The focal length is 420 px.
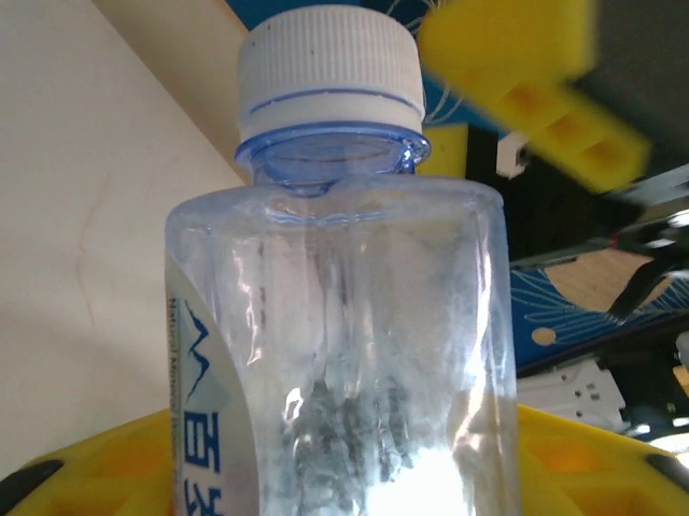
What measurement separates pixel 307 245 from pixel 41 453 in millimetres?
351

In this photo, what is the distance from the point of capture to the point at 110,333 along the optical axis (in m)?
0.38

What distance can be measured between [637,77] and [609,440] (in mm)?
73

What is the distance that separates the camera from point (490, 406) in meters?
0.06

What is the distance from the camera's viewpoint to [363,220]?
61 mm

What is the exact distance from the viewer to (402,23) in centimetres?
52.9

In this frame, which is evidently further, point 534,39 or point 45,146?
point 45,146

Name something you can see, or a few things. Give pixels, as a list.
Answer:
- white-capped bottle (355, 344)

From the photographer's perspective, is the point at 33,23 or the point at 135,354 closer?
the point at 135,354

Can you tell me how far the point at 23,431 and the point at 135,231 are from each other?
0.21 metres

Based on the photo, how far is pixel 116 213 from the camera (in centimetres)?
44.0

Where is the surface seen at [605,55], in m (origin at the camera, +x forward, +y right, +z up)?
(0.087, 0.054, 0.042)

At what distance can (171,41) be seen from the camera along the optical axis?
616mm

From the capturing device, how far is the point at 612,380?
41.5cm

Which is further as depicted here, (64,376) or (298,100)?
(64,376)

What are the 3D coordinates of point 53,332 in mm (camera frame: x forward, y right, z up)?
(342, -238, -62)

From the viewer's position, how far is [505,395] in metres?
0.06

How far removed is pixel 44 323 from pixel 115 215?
137 millimetres
